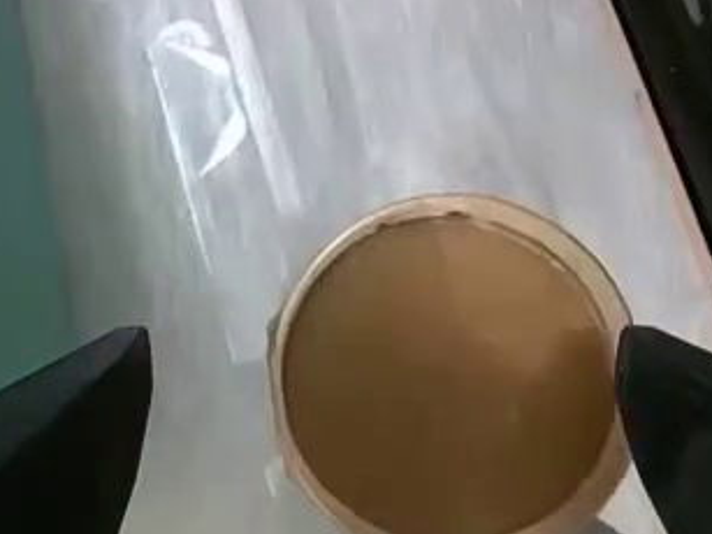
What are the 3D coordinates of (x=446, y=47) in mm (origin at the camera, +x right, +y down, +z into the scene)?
(30, -73, 248)

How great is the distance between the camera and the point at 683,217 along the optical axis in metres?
0.24

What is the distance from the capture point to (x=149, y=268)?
0.774ft

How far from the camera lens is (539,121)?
24.6 cm

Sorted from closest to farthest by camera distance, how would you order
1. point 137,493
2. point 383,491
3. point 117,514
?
point 117,514
point 383,491
point 137,493

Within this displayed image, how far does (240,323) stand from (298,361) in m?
0.12

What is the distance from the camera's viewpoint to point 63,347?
0.22m

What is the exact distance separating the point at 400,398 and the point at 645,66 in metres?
0.18

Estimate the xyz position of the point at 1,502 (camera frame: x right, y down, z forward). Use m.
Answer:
(-0.031, 0.021, 0.065)

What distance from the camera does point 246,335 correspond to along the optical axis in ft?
0.77

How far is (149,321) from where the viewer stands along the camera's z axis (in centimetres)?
23.4

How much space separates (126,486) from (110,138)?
0.17 m

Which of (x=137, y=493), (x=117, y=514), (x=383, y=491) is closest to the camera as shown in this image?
(x=117, y=514)

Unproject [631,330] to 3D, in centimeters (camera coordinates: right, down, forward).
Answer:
(3.9, 0.9, 10.8)

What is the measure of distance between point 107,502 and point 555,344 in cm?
6.7

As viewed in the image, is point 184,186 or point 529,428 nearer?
point 529,428

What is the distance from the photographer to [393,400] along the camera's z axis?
0.379ft

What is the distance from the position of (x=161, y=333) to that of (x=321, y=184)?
69mm

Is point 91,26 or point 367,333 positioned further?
point 91,26

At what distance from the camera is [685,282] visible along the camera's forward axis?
0.794 ft

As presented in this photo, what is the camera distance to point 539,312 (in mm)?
116

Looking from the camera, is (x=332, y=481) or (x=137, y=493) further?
(x=137, y=493)

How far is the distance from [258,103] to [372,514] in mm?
161
